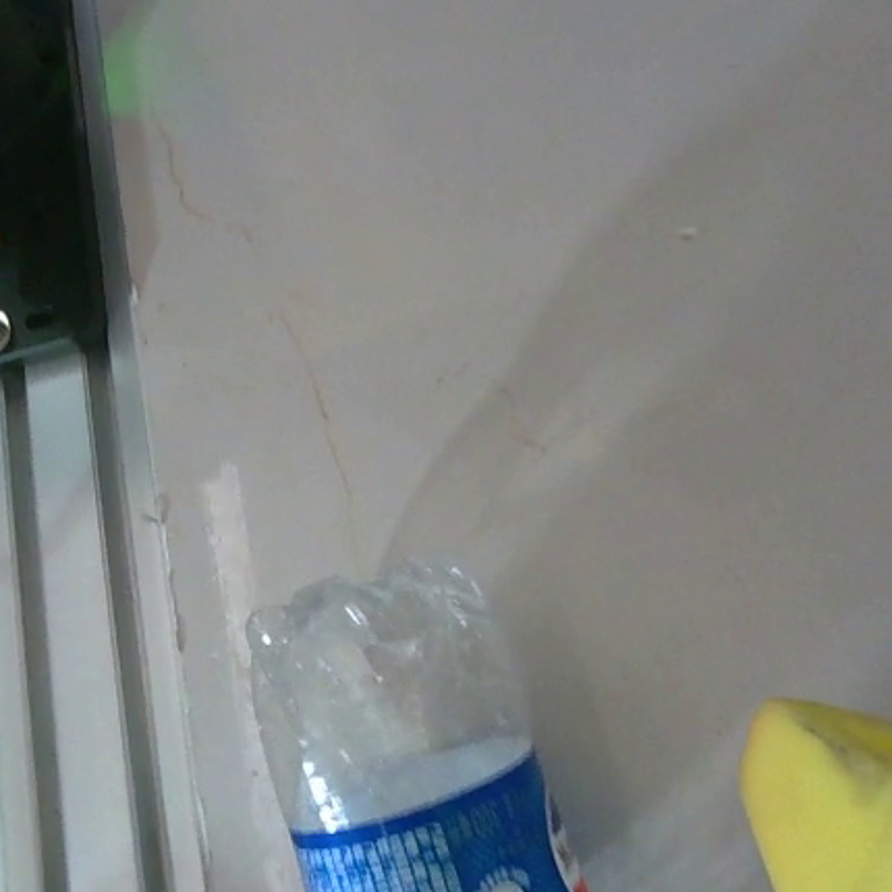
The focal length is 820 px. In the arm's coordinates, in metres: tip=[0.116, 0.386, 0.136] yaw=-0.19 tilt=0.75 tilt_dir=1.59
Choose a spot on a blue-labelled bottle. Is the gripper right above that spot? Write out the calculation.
Blue-labelled bottle: pixel (426, 839)
Spot straight below the gripper: (411, 705)
Error right in the picture ≈ 0.003 m
Error up in the picture ≈ -0.023 m
Picture right, in the arm's axes = (cos(yaw), sin(yaw)) = (cos(-0.19), sin(-0.19)) = (0.982, -0.189)
Picture up, in the arm's axes = (-sin(yaw), cos(yaw)) = (0.189, 0.982)
Move = error right × picture right + error up × picture up = 0.003 × (0.982, -0.189) + (-0.023) × (0.189, 0.982) = (-0.001, -0.023) m
New position = tip + move = (0.116, 0.386) + (-0.001, -0.023) = (0.115, 0.363) m
Length of the move = √((-0.001)² + (-0.023)²) = 0.023 m
Lined up (within 0.02 m)? 0.023 ≥ 0.02, so no
